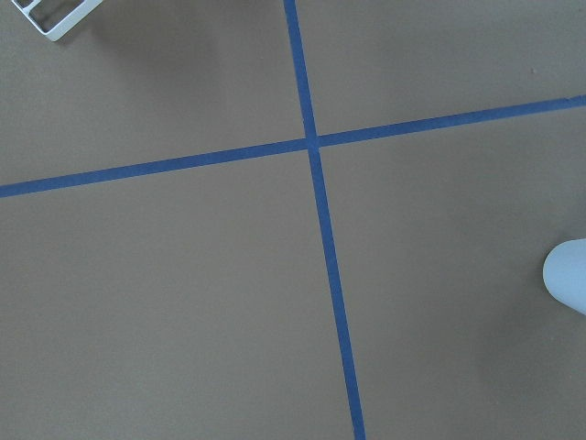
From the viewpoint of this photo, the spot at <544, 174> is 38.2 centimeters away.
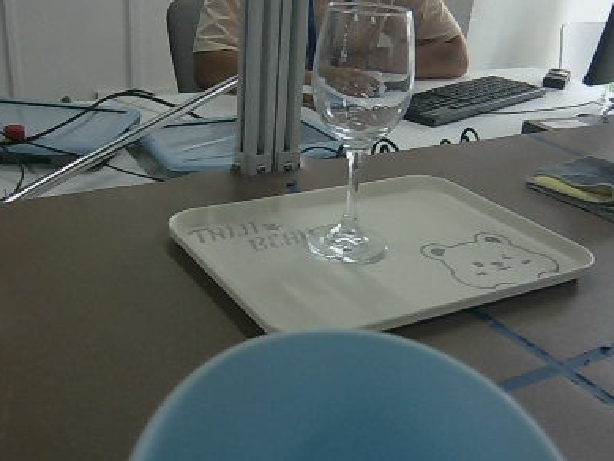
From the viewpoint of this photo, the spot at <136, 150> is 106.3 centimeters away.
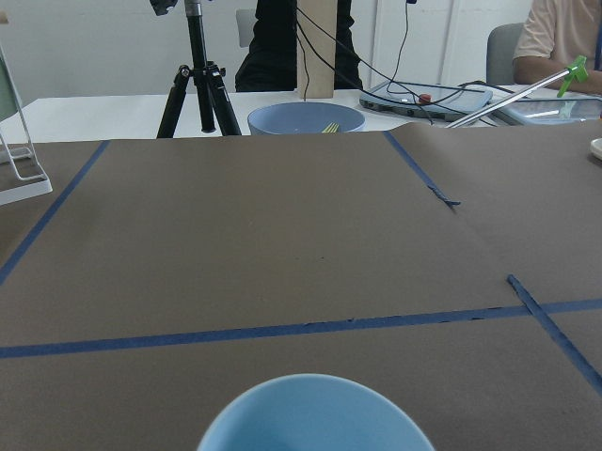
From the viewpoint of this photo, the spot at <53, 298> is 32.6 centimeters away.
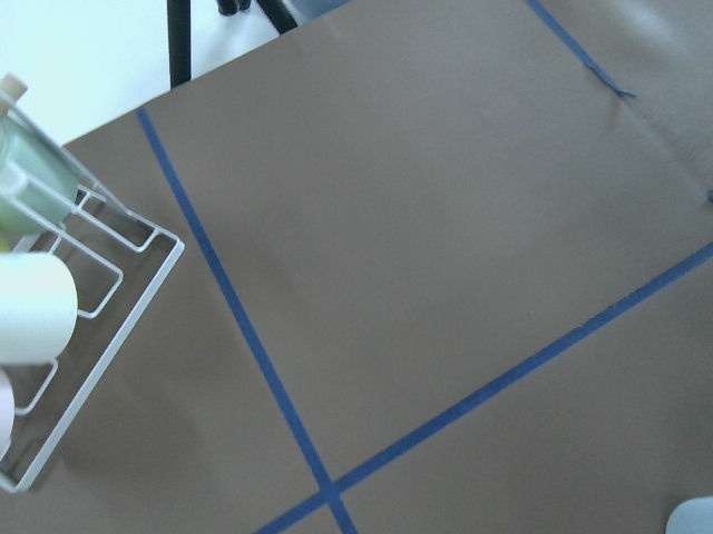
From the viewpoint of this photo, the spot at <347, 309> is 43.2 centimeters away.
